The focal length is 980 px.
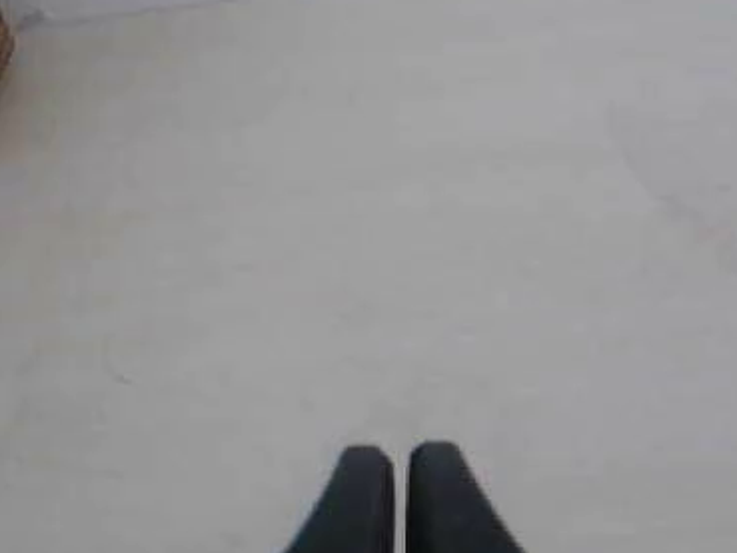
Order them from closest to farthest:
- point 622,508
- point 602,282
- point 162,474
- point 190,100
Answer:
1. point 622,508
2. point 162,474
3. point 602,282
4. point 190,100

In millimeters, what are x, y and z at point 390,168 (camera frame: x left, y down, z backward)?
(-10, -49, -448)

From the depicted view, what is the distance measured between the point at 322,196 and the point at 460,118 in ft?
0.274

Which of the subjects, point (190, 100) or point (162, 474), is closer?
point (162, 474)

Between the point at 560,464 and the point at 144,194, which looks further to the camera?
the point at 144,194

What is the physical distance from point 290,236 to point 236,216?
0.033 meters

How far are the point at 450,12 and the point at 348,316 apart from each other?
0.865 feet

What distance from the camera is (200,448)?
33.2 cm

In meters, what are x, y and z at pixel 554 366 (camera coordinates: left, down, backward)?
(-0.063, 0.031, -0.335)

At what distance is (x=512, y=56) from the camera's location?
513mm

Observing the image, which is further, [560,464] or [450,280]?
[450,280]

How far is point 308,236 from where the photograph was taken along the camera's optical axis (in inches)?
16.41

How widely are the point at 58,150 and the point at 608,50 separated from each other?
0.287m

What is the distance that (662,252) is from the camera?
0.372 m

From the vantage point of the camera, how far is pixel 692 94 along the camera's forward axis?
17.95 inches

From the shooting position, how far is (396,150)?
0.459 metres

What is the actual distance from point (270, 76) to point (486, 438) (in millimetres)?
291

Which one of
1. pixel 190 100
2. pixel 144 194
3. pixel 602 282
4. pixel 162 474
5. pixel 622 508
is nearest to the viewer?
pixel 622 508

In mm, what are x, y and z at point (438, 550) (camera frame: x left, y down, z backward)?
(-6, 25, -90)

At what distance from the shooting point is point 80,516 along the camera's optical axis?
318mm

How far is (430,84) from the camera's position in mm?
504

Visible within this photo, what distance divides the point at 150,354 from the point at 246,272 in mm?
53

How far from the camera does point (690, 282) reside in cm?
35.7
